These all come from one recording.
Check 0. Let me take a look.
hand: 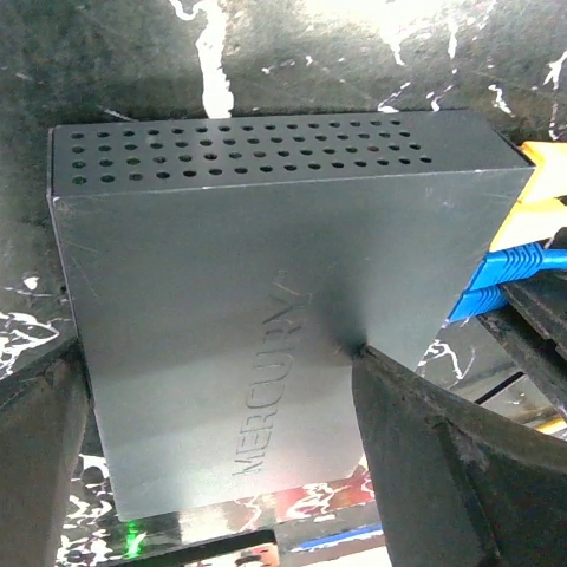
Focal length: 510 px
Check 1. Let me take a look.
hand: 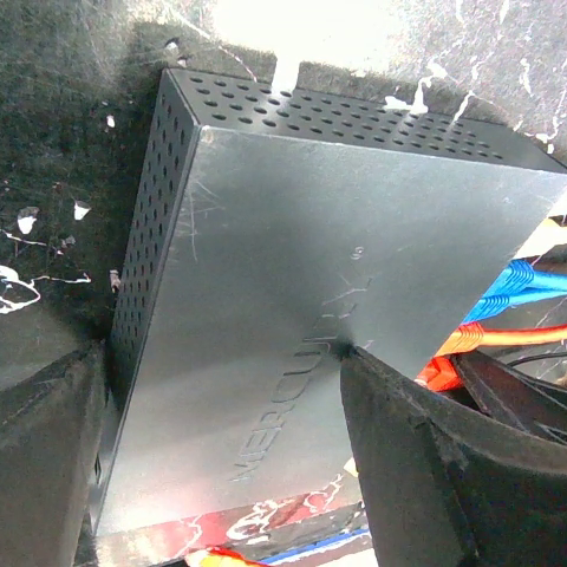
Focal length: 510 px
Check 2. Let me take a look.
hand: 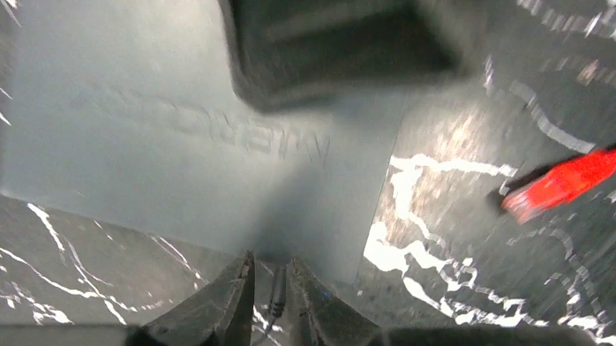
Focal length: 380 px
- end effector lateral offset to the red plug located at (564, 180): 12.2 cm right
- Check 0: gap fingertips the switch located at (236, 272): 4.4 cm
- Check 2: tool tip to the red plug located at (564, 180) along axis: 2.8 cm
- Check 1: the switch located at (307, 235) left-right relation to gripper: right
